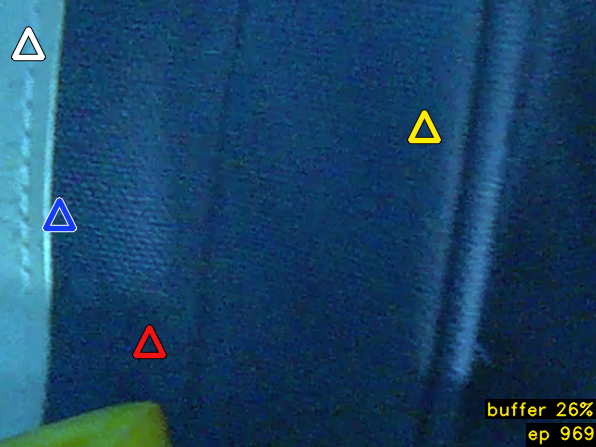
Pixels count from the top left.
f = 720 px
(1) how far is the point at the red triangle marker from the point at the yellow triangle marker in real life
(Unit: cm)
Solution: 4.5 cm
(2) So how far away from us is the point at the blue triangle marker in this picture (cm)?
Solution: 9.2 cm
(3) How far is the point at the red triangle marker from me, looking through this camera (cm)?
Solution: 9.5 cm
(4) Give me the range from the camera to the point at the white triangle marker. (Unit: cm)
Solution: 8.9 cm
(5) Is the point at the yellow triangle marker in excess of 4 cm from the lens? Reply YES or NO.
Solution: YES
